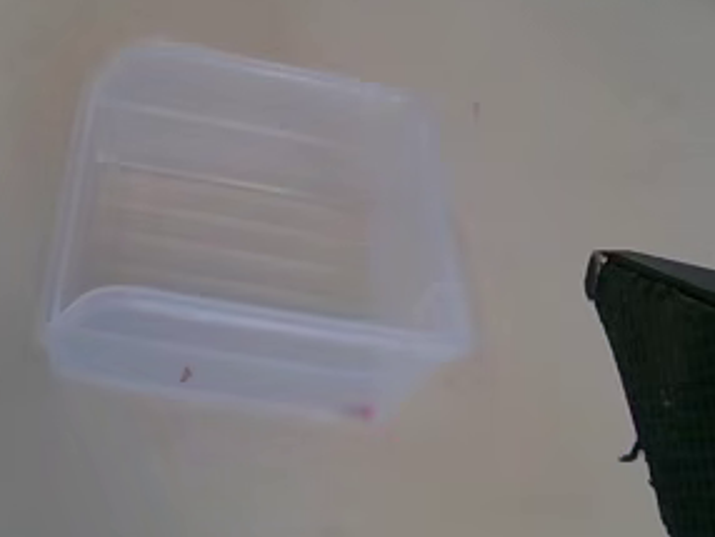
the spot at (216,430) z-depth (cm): 26.4
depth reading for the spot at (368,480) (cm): 26.8
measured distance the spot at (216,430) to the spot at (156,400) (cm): 1.8
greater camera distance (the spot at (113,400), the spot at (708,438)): spot at (113,400)
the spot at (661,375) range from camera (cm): 9.7
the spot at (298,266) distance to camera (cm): 30.9
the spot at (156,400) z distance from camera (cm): 26.3
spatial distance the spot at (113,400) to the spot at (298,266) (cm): 7.8
